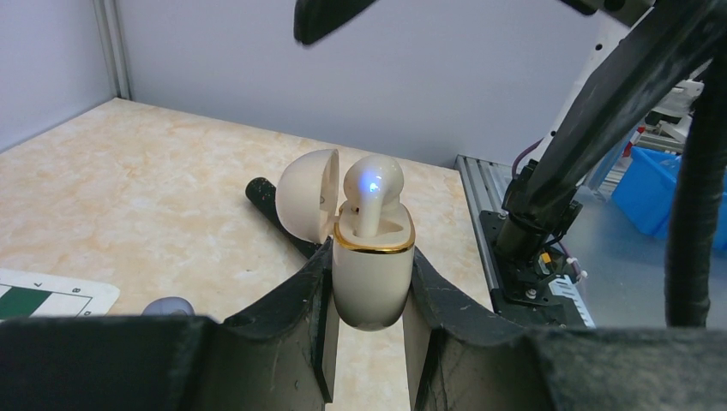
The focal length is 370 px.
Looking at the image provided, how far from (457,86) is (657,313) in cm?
50.1

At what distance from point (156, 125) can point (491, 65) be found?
2.090 feet

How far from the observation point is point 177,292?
1.287 ft

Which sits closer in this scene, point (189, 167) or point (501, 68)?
point (189, 167)

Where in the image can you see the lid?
[307,193]

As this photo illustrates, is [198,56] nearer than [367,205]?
No

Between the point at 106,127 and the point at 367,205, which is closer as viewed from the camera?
the point at 367,205

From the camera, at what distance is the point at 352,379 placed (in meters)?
0.352

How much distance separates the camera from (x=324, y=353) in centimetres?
9.2

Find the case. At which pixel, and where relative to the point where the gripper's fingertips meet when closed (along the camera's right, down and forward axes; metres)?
[370, 278], offset (0.000, -0.001, -0.055)

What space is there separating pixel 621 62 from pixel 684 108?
1.449 meters

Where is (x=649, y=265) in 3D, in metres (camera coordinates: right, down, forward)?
(0.462, 0.098, 0.604)

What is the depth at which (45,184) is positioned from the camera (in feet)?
1.595

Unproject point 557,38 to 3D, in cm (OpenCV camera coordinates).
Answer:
(34.5, -30.5, 67.2)

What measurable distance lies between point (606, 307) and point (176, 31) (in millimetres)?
875

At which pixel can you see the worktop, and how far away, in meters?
[129,197], 0.500 meters

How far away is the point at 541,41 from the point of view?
0.676 meters

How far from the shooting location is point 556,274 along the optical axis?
1.710ft

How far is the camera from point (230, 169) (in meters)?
0.600

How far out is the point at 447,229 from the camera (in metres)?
0.583
